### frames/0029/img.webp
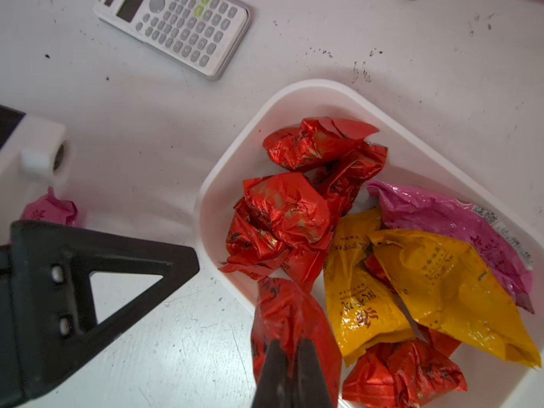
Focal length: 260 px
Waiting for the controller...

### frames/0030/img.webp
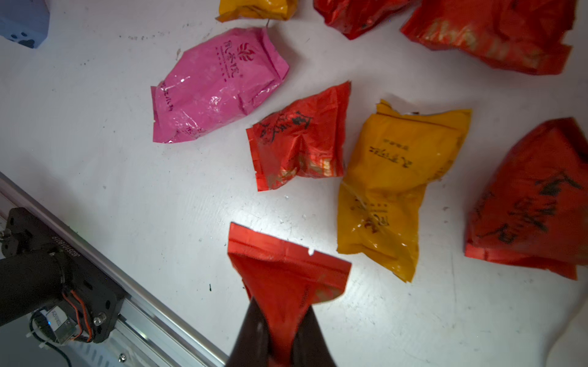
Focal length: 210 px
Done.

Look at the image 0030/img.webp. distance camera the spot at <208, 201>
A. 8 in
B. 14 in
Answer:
A.
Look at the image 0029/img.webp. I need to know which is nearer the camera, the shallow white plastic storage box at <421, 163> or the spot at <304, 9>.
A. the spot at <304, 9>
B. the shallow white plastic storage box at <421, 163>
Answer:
B.
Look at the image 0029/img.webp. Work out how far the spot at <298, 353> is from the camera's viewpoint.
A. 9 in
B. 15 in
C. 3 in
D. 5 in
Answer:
C.
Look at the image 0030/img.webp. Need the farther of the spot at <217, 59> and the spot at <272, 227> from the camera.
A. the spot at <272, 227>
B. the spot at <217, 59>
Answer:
A.
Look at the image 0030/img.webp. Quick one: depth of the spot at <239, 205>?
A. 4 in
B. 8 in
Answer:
B.
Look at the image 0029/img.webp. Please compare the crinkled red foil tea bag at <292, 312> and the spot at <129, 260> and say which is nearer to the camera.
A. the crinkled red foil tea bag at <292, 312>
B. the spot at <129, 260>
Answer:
A.
